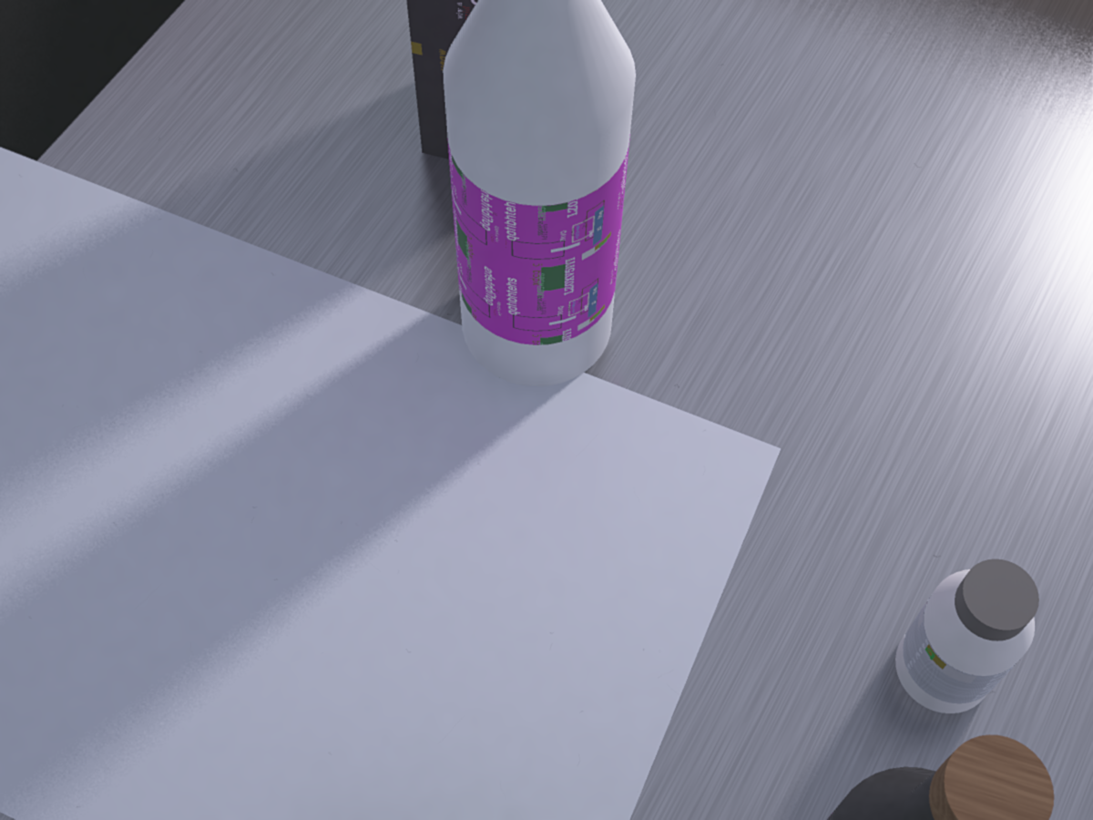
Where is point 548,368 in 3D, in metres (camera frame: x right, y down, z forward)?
(0.001, -0.020, 0.706)

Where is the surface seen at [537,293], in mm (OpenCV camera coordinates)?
(-4, -52, 647)

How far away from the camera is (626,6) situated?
0.842 meters

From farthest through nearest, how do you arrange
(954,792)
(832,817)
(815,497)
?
1. (815,497)
2. (832,817)
3. (954,792)

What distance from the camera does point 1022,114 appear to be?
80.8cm

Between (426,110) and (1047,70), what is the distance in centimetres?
35.3

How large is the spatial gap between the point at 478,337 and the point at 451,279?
0.196ft

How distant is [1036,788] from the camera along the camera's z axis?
0.400 meters

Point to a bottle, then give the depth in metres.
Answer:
(968, 636), 0.586 metres

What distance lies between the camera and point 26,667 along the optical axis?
651 mm

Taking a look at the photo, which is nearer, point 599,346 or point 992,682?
point 992,682

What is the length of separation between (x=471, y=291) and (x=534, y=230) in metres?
0.078

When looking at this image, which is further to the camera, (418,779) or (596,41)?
(418,779)

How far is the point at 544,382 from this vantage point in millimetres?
718

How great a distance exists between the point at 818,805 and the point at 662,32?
1.445 ft

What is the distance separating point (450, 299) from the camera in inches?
29.38

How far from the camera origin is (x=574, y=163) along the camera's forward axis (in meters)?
0.569

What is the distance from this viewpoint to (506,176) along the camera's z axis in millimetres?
576
